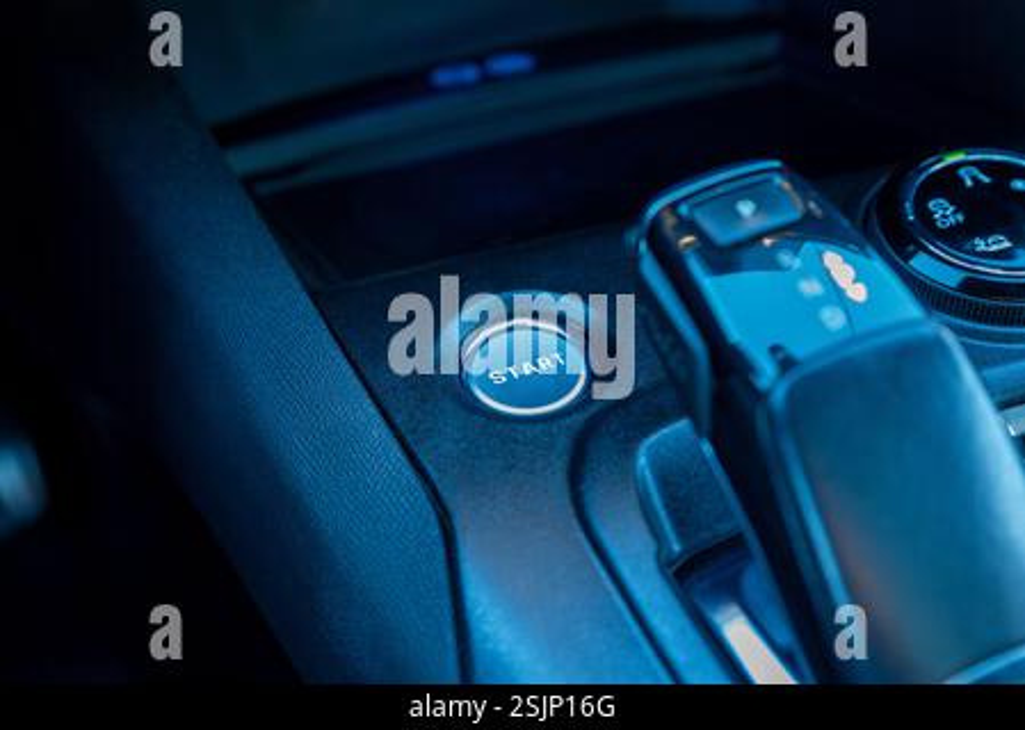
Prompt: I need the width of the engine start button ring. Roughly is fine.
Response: 32 millimeters

